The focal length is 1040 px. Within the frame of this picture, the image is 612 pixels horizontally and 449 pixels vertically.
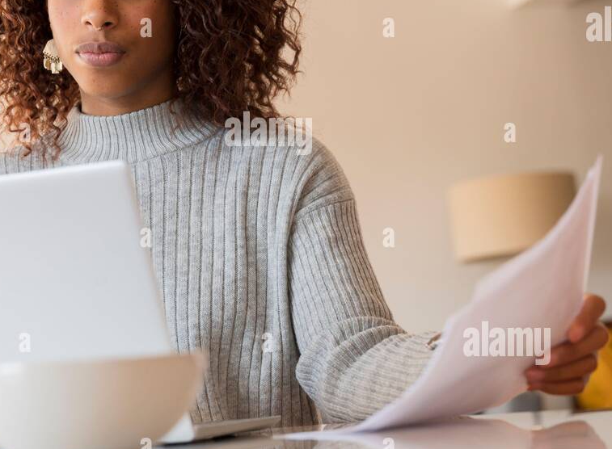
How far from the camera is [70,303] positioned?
0.76 meters

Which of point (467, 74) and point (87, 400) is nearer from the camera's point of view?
point (87, 400)

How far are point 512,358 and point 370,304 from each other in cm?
45

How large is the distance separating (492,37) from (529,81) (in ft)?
0.88

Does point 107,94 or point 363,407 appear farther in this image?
point 107,94

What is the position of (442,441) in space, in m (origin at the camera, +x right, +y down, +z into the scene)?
(0.10, 0.16, 0.78)

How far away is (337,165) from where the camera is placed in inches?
56.0

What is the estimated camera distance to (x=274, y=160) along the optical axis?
1399 mm

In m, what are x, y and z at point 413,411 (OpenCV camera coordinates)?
(0.09, 0.15, 0.85)

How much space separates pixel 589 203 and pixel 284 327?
74cm

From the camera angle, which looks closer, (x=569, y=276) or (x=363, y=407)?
(x=569, y=276)

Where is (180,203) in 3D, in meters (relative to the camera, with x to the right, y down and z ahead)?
(-0.17, -0.03, 1.42)

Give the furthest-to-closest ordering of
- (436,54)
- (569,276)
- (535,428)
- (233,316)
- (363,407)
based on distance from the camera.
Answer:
(436,54) > (233,316) > (363,407) > (535,428) > (569,276)

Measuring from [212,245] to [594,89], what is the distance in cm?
390

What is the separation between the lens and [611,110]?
494cm

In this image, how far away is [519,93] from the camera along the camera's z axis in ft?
15.9

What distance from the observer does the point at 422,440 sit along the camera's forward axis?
0.79 meters

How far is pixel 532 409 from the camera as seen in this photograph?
4.19 m

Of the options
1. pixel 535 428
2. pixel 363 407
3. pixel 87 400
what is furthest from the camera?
pixel 363 407

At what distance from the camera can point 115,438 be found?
2.05 feet

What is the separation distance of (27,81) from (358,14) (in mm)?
3223

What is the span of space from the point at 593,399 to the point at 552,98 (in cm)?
141

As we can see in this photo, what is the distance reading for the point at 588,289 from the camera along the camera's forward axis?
15.1 ft
